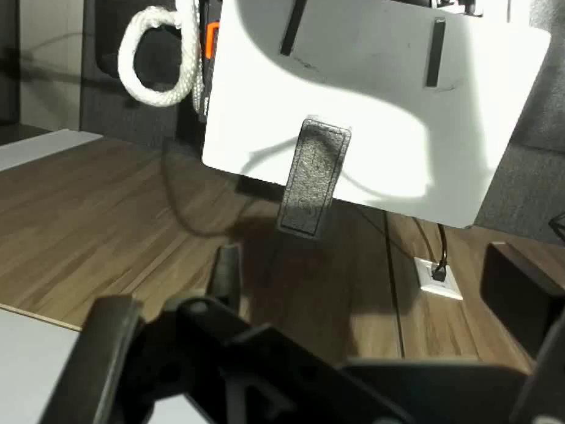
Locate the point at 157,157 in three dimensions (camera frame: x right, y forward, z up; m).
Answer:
(-0.389, 1.399, 0.171)

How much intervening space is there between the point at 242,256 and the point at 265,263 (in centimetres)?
4.9

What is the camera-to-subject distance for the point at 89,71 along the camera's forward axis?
1.461 m

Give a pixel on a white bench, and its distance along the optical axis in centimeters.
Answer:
(381,138), 45.6 centimeters

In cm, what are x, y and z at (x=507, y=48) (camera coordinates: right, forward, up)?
(20.4, 40.8, 14.8)

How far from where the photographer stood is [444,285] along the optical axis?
0.954 m

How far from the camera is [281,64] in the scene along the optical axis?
451 millimetres

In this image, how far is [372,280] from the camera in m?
0.907

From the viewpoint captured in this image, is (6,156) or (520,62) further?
(6,156)

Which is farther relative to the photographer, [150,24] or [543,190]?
[543,190]

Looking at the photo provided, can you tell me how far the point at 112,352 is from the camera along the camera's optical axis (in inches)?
3.73

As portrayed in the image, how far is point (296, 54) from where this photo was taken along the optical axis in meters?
0.445

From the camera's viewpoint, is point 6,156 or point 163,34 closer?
point 163,34

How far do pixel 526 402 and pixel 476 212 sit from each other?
1.375 ft

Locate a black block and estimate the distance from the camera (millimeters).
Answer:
[314, 177], 453 millimeters

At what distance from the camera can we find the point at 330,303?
794mm

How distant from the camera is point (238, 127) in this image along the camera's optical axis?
0.481m

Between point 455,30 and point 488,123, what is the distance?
9.2 cm

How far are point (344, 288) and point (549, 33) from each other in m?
0.546
